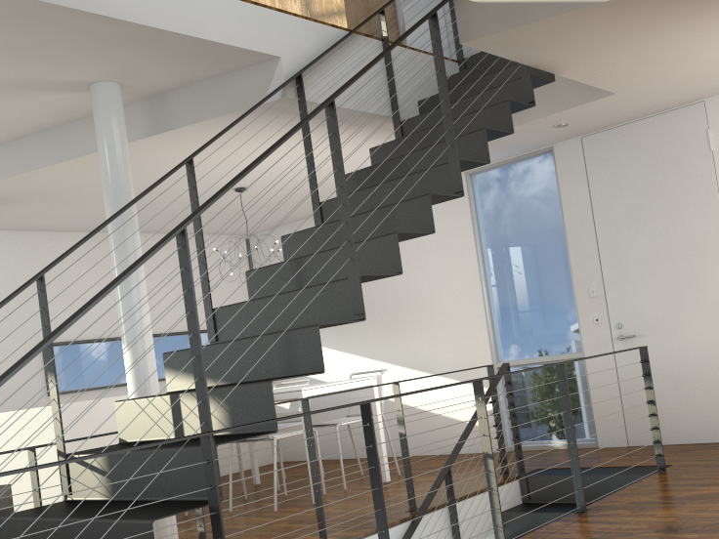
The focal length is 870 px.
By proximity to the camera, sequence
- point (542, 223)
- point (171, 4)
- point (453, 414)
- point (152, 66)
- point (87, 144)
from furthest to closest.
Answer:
point (453, 414) > point (542, 223) > point (87, 144) > point (152, 66) > point (171, 4)

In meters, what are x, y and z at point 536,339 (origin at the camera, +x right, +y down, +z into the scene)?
(1.33, 0.52, 6.41)

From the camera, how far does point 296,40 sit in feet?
14.8

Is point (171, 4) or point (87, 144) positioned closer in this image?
point (171, 4)

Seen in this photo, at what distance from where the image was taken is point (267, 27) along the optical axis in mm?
4366

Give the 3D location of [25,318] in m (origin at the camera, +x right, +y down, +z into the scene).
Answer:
(-2.52, 0.38, 6.74)

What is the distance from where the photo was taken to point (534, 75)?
4.40m

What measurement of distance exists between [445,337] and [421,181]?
315 centimetres

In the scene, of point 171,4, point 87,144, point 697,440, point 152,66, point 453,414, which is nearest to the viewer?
point 171,4

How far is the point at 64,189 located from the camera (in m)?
5.71

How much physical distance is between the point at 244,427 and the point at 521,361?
415 centimetres

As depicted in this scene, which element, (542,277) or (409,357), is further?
(409,357)

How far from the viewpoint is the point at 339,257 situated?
141 inches

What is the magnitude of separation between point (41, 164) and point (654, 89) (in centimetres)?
359

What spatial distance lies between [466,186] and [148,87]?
114 inches

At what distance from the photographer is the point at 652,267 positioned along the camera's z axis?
225 inches

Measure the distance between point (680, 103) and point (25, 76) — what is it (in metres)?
3.84

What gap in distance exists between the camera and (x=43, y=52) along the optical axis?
3991 mm

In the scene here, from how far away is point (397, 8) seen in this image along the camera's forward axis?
17.5ft

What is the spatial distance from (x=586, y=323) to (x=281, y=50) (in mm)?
2973

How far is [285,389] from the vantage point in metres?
5.96

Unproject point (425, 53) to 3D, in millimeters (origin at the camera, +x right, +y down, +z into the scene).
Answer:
(404, -1313, 5321)

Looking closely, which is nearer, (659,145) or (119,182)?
(119,182)
